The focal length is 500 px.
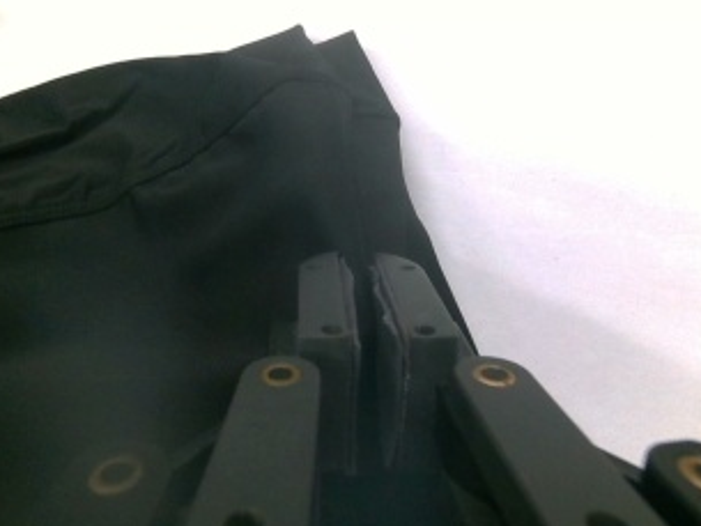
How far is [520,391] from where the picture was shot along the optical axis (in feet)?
0.230

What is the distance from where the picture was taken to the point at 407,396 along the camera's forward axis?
8.1cm

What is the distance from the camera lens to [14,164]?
186 millimetres

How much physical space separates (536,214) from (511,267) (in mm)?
23

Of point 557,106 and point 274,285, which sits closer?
point 274,285

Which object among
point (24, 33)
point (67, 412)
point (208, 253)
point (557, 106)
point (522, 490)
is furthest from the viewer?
point (24, 33)

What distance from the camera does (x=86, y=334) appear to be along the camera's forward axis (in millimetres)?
143

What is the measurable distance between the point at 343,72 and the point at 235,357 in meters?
0.117

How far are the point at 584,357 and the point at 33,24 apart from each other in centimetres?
31.0

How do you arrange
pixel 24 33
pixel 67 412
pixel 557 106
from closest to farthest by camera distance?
pixel 67 412
pixel 557 106
pixel 24 33

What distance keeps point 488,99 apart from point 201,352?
14.5cm

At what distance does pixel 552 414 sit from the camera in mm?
65

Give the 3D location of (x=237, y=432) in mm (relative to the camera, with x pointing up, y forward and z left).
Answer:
(-21, 60, 14)

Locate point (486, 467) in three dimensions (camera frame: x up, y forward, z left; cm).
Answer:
(-2.4, 6.1, -1.6)

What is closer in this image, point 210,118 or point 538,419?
point 538,419

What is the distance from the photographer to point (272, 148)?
16.8cm

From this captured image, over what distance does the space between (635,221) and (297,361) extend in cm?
13.8

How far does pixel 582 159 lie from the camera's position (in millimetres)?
181

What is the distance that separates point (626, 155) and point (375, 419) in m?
0.140

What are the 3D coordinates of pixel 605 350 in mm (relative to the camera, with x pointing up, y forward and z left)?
(-25, 146, -72)

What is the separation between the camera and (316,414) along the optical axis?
0.064m

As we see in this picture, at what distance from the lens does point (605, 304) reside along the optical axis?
15.3 centimetres

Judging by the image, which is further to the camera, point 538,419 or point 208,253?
point 208,253
